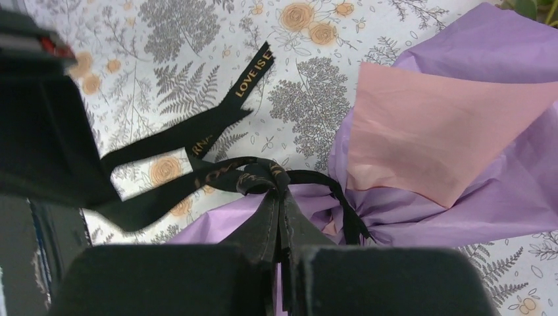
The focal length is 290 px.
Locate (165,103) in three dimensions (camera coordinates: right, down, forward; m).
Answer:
(-0.142, -0.070, 0.346)

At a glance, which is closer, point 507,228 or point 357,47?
point 507,228

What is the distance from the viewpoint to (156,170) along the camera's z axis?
1.075ft

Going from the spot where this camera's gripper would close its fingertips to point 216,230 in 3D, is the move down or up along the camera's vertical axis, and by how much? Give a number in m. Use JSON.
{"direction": "down", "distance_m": 0.038}

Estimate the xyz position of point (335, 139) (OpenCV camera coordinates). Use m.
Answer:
(0.050, -0.020, 0.264)

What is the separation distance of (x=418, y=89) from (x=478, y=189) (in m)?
0.12

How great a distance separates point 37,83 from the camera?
13.3cm

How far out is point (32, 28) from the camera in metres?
0.12

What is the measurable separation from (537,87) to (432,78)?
0.04m

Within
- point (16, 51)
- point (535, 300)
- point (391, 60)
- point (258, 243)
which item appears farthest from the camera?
point (391, 60)

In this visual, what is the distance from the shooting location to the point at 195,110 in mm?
335

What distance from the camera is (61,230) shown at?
1.100 ft

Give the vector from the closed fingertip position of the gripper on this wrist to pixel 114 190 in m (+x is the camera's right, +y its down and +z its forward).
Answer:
(-0.101, -0.001, 0.022)

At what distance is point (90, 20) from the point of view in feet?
1.33

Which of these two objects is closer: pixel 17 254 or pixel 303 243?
pixel 303 243

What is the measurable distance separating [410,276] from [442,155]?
16.0cm

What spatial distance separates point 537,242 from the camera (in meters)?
0.24

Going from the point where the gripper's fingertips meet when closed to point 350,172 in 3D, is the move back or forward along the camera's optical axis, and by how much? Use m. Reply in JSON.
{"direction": "forward", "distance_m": 0.084}

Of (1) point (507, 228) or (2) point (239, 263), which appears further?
(1) point (507, 228)

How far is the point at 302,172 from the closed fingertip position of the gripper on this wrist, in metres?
0.11

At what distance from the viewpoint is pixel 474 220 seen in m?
0.20

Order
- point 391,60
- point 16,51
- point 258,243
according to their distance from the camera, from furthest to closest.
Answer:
point 391,60 → point 16,51 → point 258,243

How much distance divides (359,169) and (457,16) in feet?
0.70

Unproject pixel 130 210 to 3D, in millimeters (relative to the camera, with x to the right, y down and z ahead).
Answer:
(-88, 29, 165)

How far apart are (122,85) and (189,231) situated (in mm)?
245

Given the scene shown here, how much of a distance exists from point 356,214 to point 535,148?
12.7 centimetres

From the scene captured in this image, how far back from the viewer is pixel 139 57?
370 mm
